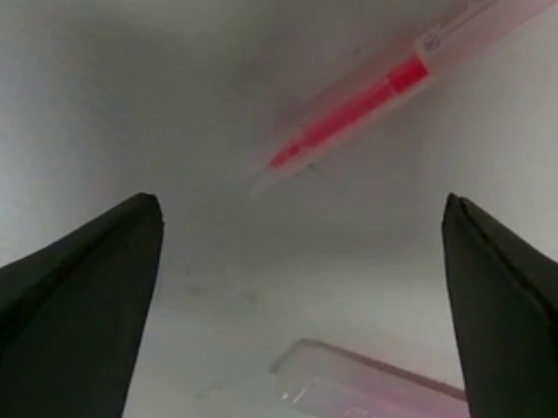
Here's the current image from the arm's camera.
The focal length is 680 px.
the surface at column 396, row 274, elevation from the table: 0.0 centimetres.
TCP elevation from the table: 1.9 centimetres.
